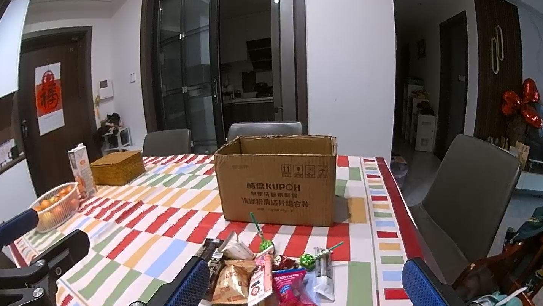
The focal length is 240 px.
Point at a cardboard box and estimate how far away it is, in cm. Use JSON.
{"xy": [282, 179], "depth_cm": 41.8}
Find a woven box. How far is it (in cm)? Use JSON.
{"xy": [115, 169], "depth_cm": 65.5}
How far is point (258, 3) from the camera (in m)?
2.763
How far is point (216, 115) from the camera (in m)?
1.748
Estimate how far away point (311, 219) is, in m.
0.451
